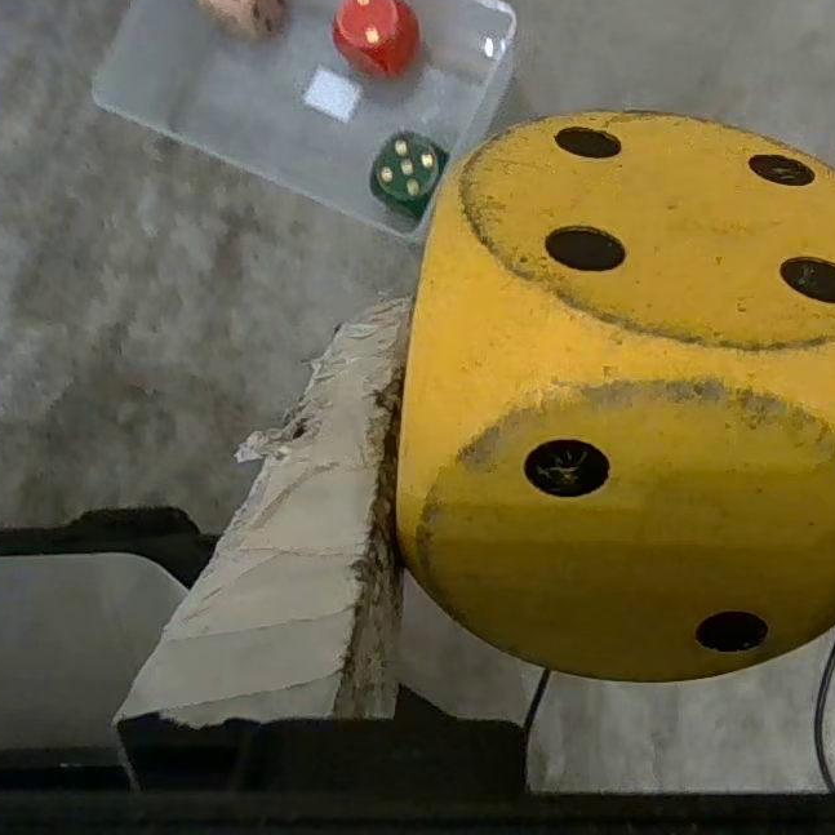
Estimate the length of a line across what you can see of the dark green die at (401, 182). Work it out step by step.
Actual span ≈ 5.6 cm
Endpoints: (389, 207), (423, 137)
Span in the image = √((423 − 389)² + (207 − 137)²) = 78 px
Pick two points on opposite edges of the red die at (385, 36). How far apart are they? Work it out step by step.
Actual span ≈ 6.2 cm
Endpoints: (337, 13), (415, 51)
Span in the image = √((415 − 337)² + (51 − 13)²) = 87 px
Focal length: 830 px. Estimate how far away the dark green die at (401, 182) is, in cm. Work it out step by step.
Depth = focal length × actual span / span in the image = 830 × 5.6 / 78 = 59.6 cm
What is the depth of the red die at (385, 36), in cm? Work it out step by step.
Depth = focal length × actual span / span in the image = 830 × 6.2 / 87 = 59.1 cm
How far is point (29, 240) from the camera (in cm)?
67.7
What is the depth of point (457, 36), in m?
0.641
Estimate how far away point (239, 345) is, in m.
0.657
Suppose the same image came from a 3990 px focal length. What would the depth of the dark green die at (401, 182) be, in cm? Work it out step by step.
Depth = focal length × actual span / span in the image = 3990 × 5.6 / 78 = 286.5 cm
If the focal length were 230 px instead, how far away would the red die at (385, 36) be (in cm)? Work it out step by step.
Depth = focal length × actual span / span in the image = 230 × 6.2 / 87 = 16.4 cm
